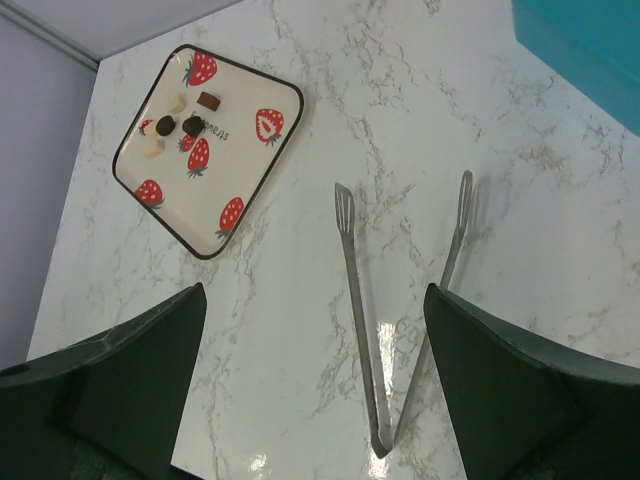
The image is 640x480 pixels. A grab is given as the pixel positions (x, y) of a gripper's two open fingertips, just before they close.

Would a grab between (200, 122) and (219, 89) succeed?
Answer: No

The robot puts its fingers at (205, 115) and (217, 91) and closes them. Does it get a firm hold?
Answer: Yes

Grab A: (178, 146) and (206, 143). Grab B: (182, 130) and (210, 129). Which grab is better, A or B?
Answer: B

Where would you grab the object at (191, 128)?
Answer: [[186, 139], [207, 116]]

